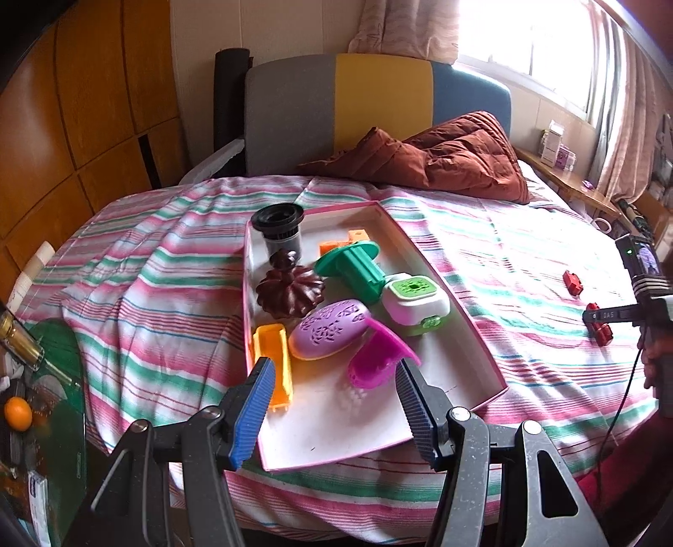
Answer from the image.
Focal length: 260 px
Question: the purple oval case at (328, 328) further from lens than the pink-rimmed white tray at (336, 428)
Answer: yes

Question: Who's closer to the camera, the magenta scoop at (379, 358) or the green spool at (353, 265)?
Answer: magenta scoop

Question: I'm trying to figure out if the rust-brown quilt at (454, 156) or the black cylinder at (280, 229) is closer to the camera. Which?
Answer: black cylinder

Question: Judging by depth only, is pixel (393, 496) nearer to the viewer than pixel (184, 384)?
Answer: yes

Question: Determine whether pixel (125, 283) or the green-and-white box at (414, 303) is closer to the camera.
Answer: green-and-white box at (414, 303)

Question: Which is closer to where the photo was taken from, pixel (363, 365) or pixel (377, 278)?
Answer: pixel (363, 365)

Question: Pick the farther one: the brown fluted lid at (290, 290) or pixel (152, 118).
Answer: pixel (152, 118)

